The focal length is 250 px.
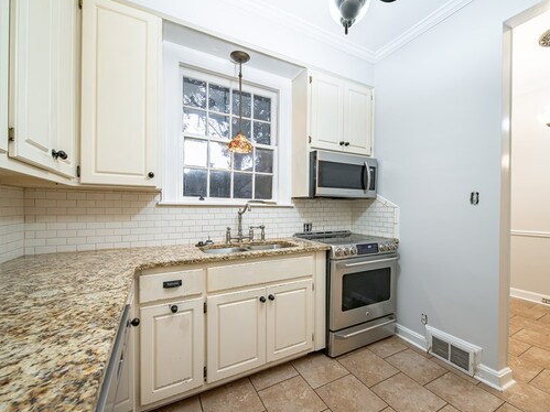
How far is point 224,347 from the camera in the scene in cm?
170

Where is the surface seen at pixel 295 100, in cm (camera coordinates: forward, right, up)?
(252, 22, 105)

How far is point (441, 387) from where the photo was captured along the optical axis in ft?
5.43

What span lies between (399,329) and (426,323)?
30 centimetres

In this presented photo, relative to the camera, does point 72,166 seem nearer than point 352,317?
Yes

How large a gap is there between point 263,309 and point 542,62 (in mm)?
3760

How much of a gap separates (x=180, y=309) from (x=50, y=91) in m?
1.25

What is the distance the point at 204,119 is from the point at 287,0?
117cm

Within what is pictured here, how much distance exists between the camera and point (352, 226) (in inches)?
116

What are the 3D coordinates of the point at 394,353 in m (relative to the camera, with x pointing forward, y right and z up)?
(2.07, 1.03, -1.26)

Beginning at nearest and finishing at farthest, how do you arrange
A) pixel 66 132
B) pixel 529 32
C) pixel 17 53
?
1. pixel 17 53
2. pixel 66 132
3. pixel 529 32

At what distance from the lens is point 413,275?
7.30ft

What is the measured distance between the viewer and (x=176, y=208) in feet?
7.02

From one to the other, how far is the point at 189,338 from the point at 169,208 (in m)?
0.99

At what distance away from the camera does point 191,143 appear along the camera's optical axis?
230 centimetres

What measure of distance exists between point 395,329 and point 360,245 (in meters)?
0.98

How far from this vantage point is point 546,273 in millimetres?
2898

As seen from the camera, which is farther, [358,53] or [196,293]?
[358,53]

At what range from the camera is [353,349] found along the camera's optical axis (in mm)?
2105

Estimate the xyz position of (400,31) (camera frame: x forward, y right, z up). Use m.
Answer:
(2.29, 1.19, 1.63)

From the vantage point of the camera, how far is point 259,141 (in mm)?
2579

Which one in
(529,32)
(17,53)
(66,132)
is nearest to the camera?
(17,53)

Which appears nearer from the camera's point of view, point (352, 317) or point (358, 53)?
point (352, 317)
